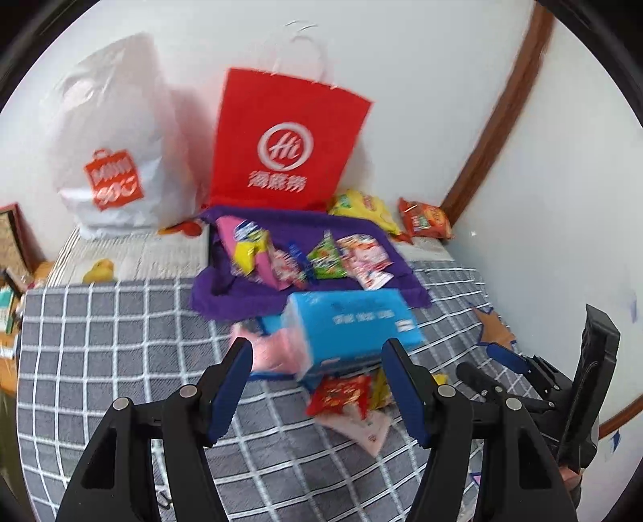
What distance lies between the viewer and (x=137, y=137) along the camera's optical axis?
0.21m

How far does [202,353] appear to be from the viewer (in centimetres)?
24.4

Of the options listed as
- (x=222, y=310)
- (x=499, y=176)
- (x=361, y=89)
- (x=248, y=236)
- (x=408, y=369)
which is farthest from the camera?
(x=499, y=176)

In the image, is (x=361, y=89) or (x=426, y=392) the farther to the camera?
(x=361, y=89)

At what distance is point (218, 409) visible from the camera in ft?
0.23

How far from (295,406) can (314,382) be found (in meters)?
0.04

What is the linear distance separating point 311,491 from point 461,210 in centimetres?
81.1

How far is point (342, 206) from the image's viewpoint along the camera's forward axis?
0.50 metres

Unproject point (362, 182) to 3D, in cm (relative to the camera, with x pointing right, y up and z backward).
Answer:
(11.3, 24.1, -57.5)

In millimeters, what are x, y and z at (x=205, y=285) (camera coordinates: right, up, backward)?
(-127, -7, -264)

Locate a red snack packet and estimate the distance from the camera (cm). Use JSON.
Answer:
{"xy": [339, 396], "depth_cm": 22.4}

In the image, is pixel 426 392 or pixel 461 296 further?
pixel 461 296

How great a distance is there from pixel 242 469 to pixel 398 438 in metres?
0.17

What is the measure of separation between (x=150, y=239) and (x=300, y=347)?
0.30 meters

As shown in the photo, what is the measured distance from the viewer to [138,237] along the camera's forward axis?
0.33 meters

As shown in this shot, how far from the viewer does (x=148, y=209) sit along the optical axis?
304 millimetres

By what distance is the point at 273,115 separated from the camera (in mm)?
305

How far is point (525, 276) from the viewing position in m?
0.49
